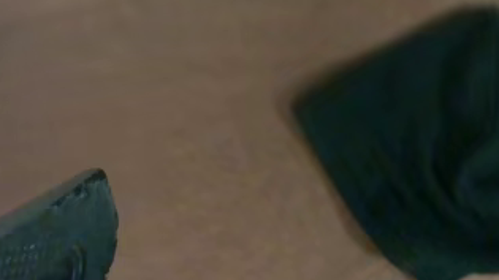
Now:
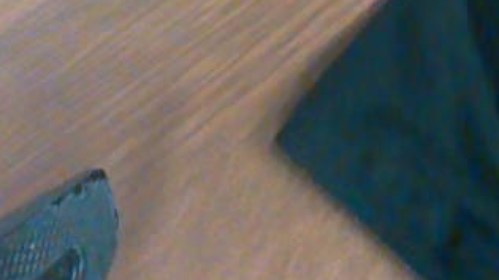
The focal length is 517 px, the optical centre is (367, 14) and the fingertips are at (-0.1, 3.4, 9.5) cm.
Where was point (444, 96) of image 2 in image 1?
[402, 117]
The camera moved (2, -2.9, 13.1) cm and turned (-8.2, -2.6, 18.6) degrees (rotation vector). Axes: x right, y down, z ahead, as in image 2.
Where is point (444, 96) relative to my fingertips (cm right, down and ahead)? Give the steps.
Same point in image 1: (402, 117)
Lens distortion: small
Corrected for the turn = (402, 117) rotated by (8.2, 2.6, -18.6) degrees = (443, 23)
Disparity in y = 23 - 96 = -73 px
Pixels from centre = 23 - 14 = 9 px
Depth = (focal length * move down - pixels from centre * move ahead) / disparity = (517 * (-2.9) - 9 * 13.1) / (-73) = (-1499.3 - 117.9) / (-73) = -1617.2 / (-73) = 22.2 cm
Right of the camera = (x - centre x) * depth / focal length = (444 - 367) * 22.2 / 517 = 3.3 cm
Down from the camera = (y - centre y) * depth / focal length = (96 - 14) * 22.2 / 517 = 3.5 cm
Offset = (right, down, depth) - fingertips = (3.3, 3.5, 22.2) - (-0.1, 3.4, 9.5) = (3.4, 0.1, 12.7) cm
Between the fingers? no
